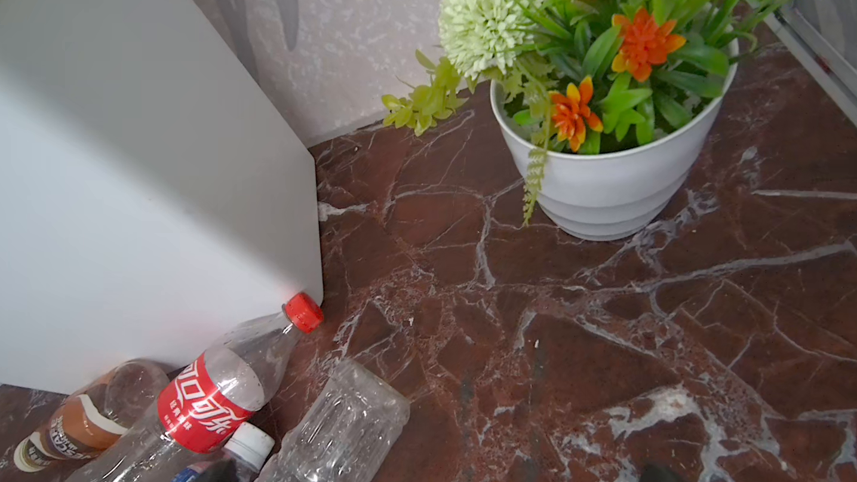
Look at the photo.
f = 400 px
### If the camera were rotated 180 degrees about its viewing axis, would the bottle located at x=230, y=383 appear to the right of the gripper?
Yes

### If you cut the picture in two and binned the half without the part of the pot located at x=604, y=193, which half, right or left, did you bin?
Left

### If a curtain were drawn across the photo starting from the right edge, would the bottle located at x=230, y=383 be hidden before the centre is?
No

